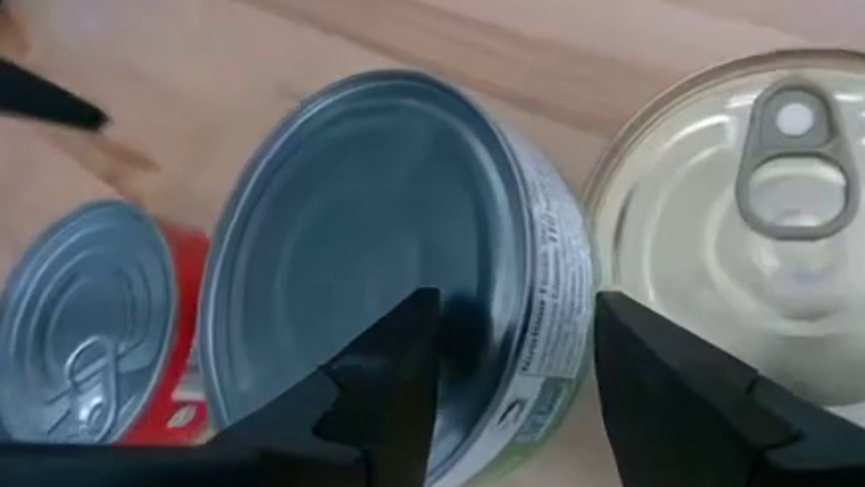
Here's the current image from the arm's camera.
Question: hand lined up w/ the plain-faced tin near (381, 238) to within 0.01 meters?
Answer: No

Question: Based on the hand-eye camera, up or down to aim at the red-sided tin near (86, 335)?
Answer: Down

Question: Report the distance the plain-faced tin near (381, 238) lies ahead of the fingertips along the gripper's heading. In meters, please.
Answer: 0.013 meters

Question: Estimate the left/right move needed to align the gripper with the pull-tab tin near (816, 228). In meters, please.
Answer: 0.056 meters right

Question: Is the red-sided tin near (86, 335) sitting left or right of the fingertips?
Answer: Left

